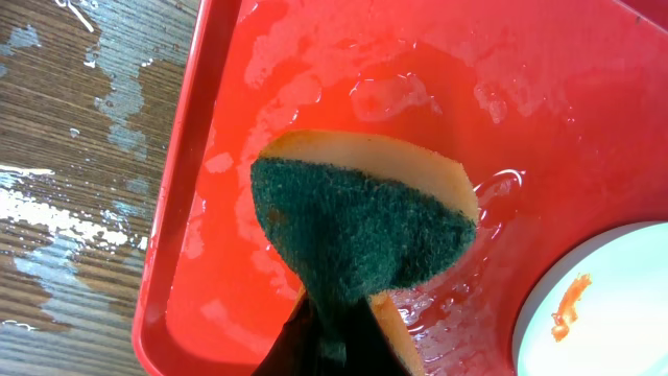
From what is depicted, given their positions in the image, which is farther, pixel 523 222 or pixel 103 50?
pixel 523 222

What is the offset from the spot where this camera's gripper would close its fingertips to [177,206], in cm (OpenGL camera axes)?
(-7.5, 2.5, -6.8)

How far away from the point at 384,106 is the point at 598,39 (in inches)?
5.12

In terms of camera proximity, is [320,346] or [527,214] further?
[527,214]

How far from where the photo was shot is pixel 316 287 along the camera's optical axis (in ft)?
0.240

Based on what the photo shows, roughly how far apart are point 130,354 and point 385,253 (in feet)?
0.650

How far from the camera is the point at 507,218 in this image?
0.219 m

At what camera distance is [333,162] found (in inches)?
2.82

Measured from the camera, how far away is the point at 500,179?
0.678 ft

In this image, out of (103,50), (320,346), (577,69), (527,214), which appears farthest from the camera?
(527,214)

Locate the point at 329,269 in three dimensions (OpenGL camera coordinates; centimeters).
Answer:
(-0.1, -1.7, -7.3)

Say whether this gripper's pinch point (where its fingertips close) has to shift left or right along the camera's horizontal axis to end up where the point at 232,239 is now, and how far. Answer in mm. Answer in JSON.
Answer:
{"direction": "left", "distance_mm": 54}

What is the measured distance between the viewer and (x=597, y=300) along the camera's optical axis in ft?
0.829

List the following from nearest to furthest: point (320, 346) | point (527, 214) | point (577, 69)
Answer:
point (320, 346) → point (577, 69) → point (527, 214)

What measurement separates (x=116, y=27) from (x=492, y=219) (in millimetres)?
225

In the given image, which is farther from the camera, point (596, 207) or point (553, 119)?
point (596, 207)

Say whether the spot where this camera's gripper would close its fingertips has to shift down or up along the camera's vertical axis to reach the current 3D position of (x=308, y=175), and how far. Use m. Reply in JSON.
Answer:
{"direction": "up", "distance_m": 0.036}

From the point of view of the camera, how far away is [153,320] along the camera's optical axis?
0.181 m

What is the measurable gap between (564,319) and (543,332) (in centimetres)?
1.9

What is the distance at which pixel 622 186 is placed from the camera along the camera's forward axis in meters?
0.230

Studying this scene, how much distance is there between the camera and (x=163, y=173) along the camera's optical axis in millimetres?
152

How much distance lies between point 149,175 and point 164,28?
2.68 inches

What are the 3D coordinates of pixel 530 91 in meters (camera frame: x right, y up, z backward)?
(0.111, 0.055, -0.191)

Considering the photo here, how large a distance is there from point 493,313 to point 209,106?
0.235 m

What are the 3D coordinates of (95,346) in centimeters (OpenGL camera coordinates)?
(-13.6, -8.9, -19.0)

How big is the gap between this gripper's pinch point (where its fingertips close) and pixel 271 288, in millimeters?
113

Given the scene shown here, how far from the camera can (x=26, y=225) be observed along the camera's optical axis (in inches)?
6.33
